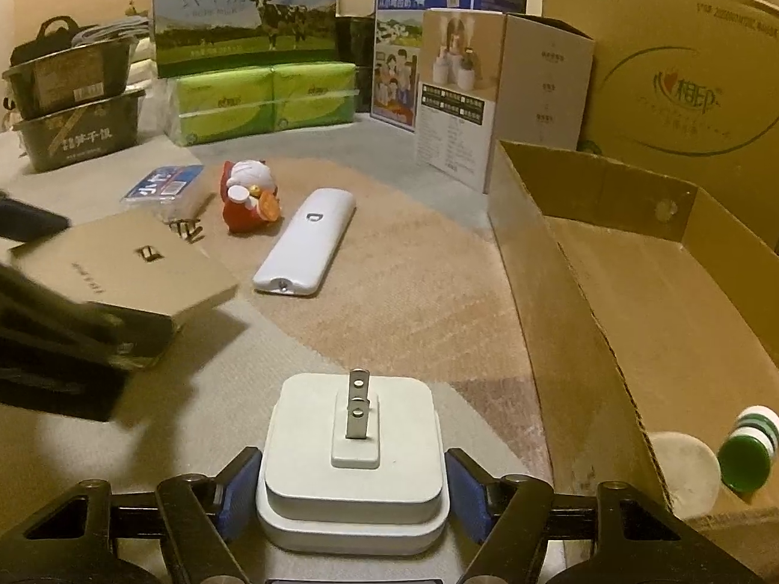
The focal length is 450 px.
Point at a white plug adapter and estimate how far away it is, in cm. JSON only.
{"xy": [352, 477], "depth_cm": 11.6}
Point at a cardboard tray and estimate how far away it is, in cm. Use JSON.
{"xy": [660, 317], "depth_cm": 25.1}
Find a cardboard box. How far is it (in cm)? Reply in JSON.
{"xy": [520, 81], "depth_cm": 33.5}
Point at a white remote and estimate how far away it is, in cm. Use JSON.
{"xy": [295, 265], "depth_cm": 26.0}
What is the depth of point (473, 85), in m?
0.356
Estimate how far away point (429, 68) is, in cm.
40.4
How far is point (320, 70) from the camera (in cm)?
53.6
